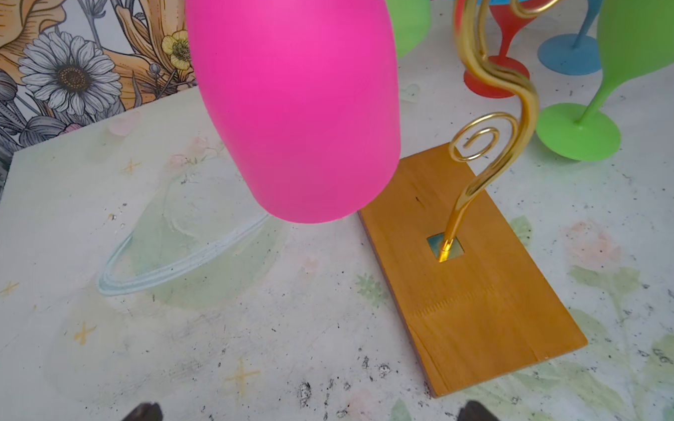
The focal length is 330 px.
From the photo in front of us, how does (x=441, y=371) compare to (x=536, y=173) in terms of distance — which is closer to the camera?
(x=441, y=371)

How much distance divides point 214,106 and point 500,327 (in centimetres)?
26.0

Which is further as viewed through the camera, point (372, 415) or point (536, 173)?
point (536, 173)

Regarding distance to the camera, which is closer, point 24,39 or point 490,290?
point 490,290

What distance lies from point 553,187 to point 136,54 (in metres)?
0.566

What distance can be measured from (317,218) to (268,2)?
0.081 meters

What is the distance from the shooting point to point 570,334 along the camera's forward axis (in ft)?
0.869

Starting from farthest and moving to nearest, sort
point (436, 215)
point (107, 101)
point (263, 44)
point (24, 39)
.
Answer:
point (107, 101), point (24, 39), point (436, 215), point (263, 44)

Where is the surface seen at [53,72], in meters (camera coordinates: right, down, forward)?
(-0.413, -0.187, 0.468)

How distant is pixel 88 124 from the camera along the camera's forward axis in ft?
1.763

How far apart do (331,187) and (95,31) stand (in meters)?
0.505

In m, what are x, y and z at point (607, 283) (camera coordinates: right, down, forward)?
(0.229, 0.059, 0.303)

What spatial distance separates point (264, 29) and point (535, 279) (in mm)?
283

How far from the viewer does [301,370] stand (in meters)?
0.287

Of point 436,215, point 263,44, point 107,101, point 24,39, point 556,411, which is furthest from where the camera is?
point 107,101

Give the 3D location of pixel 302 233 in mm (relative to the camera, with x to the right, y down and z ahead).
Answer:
(-39, 24, 363)

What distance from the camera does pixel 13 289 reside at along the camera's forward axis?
0.365m

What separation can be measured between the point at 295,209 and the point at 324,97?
51 millimetres

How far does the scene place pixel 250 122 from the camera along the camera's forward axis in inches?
4.68

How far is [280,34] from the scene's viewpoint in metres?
0.104

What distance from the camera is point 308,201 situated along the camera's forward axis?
146 mm

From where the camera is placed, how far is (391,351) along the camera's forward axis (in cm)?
29.0

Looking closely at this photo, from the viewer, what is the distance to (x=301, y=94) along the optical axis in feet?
0.369
